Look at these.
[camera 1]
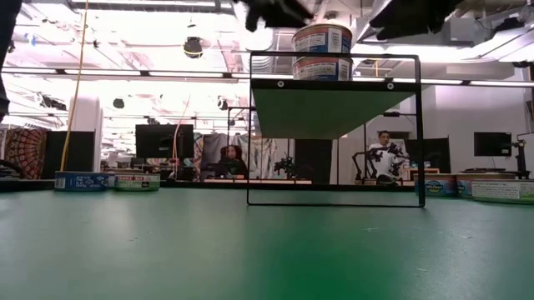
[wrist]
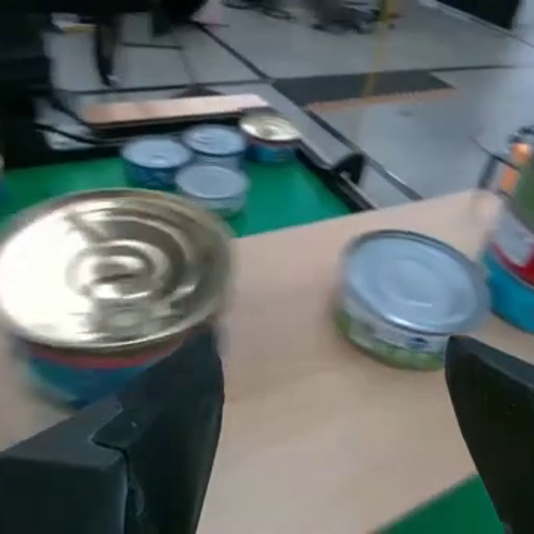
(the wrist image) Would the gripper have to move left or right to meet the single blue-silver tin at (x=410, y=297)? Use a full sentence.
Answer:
To bring the tool in line with the single blue-silver tin at (x=410, y=297), nudge it right.
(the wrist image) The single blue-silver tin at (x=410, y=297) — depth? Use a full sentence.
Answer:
The scene depth at the single blue-silver tin at (x=410, y=297) is 0.258 m.
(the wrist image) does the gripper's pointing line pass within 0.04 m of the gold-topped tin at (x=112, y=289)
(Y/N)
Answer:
N.
